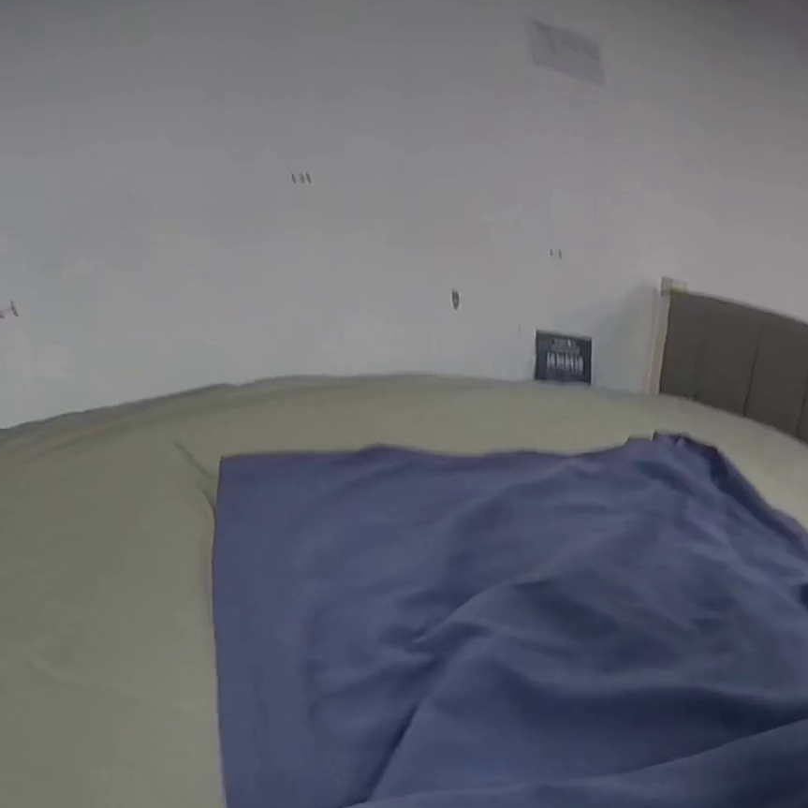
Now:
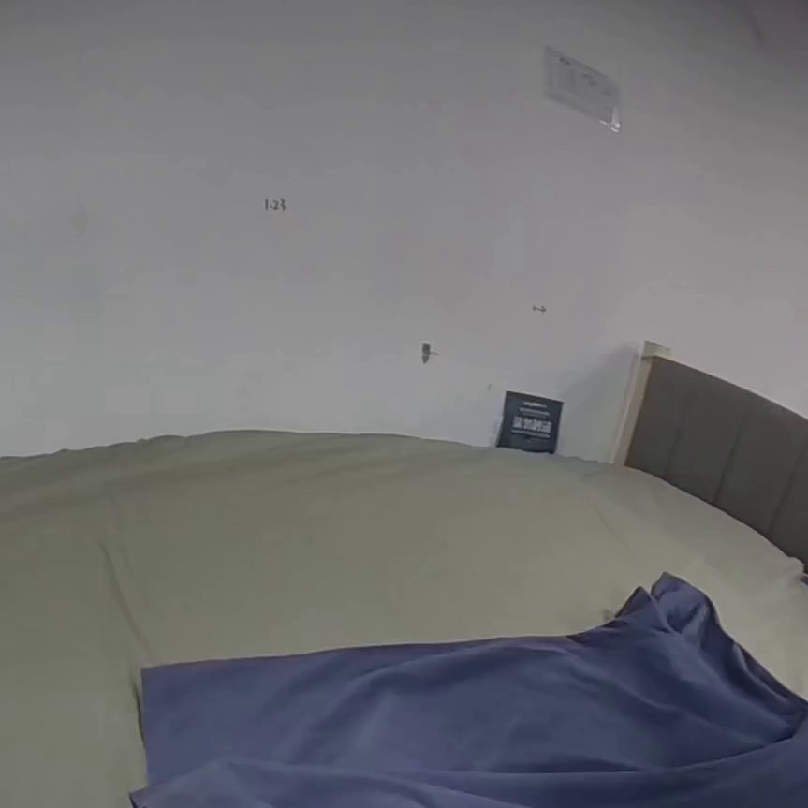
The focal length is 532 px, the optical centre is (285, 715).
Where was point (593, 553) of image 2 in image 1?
[619, 437]
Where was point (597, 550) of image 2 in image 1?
[624, 436]
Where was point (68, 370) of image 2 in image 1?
[126, 334]
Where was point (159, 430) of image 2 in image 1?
[214, 383]
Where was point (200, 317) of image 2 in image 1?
[243, 280]
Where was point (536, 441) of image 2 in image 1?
[571, 375]
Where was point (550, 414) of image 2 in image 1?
[581, 351]
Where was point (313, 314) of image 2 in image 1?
[345, 270]
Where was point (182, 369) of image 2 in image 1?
[230, 326]
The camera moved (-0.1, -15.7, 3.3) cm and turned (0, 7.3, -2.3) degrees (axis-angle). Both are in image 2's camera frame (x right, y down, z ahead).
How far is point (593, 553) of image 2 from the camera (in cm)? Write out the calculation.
Match in image 1: (619, 437)
Lens distortion: too large to triangulate
Depth by eye ≈ 60.3 cm
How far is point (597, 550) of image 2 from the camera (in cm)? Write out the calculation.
Match in image 1: (624, 436)
Lens distortion: too large to triangulate
Depth by eye ≈ 61.2 cm
